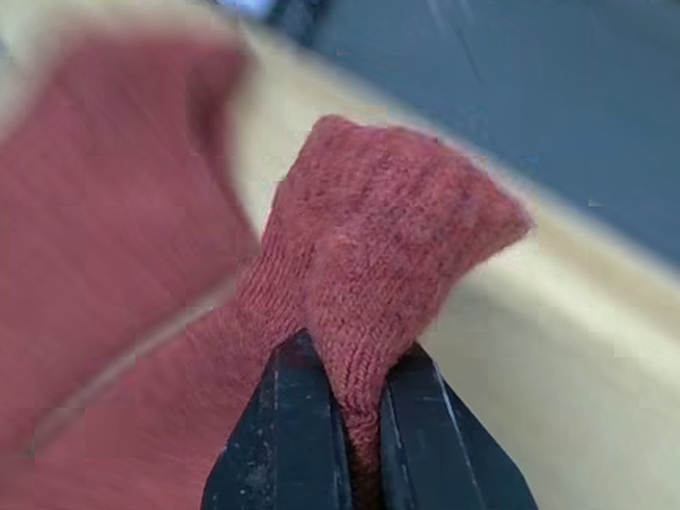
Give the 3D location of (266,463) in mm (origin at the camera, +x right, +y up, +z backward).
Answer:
(-8, -22, -65)

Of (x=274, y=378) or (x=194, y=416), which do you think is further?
(x=194, y=416)

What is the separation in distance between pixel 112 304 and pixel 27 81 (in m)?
0.082

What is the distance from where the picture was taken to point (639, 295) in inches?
5.64

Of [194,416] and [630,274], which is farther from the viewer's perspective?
[630,274]

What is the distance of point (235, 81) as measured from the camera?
0.557 feet

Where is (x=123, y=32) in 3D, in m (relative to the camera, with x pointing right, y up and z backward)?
(-0.063, 0.064, -0.174)

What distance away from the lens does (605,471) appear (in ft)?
0.432

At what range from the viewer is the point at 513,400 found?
0.447 feet

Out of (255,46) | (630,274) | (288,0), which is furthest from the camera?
(288,0)

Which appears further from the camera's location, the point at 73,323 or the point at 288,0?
the point at 288,0

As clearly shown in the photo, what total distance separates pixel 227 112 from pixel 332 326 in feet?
0.352

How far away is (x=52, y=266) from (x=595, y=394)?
0.438 feet

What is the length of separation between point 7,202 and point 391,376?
0.437 feet

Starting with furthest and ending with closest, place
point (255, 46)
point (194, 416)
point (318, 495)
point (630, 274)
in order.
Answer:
point (255, 46)
point (630, 274)
point (194, 416)
point (318, 495)

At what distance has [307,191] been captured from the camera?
90mm

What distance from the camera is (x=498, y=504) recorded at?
0.064 metres

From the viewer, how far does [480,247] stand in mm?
85

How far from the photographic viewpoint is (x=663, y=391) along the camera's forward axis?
5.39 inches

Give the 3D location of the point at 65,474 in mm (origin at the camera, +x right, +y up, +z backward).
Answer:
(-63, -50, -133)

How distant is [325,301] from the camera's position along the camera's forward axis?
7.9cm

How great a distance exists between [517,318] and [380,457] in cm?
7.8

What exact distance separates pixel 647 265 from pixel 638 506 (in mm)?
53
